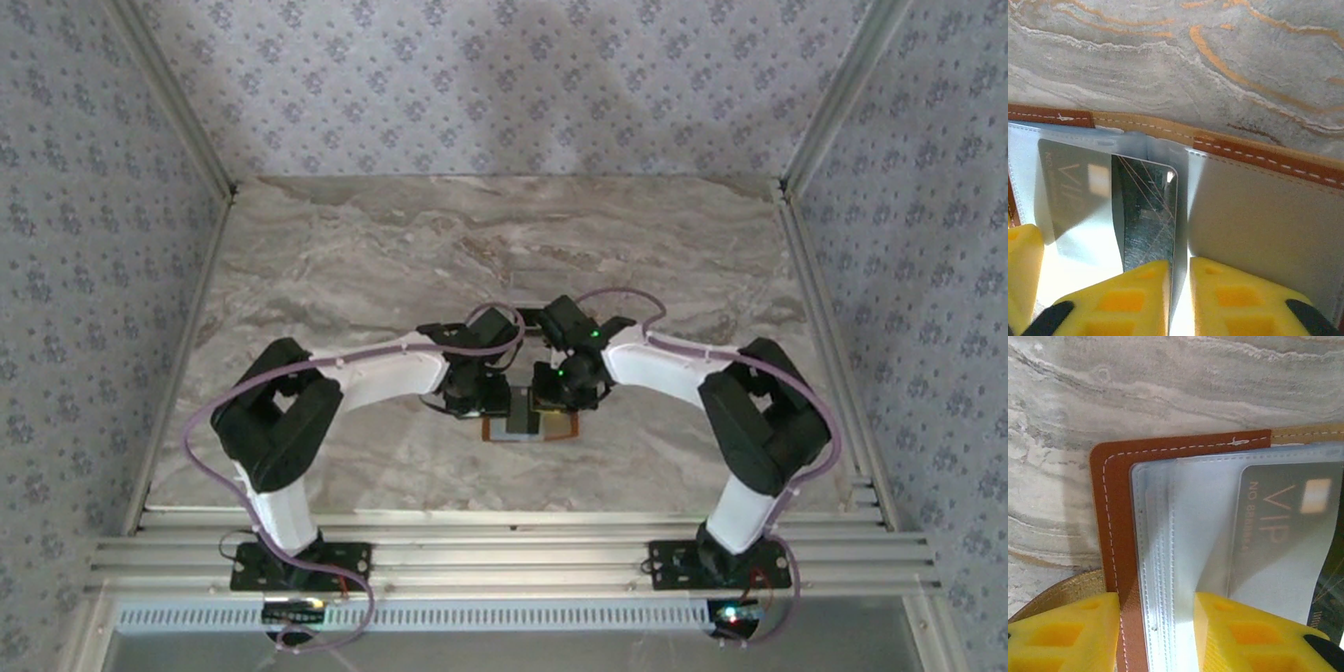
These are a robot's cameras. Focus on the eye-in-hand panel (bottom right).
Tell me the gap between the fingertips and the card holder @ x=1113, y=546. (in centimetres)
3 centimetres
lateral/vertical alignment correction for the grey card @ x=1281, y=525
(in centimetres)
4 centimetres to the right, then 3 centimetres up
